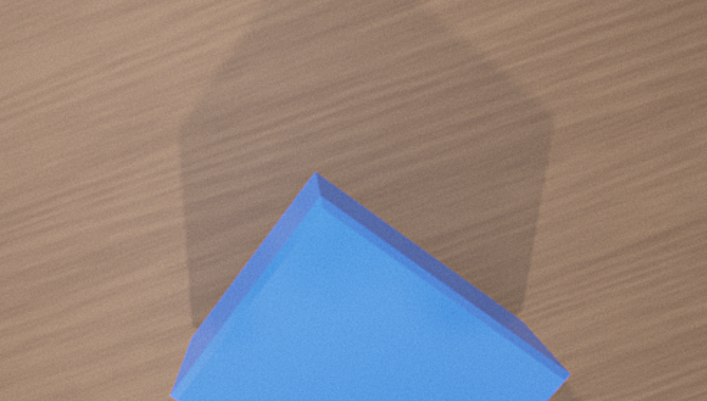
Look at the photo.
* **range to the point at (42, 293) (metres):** 0.127
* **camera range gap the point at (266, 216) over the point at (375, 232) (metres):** 0.020
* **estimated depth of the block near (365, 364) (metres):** 0.109
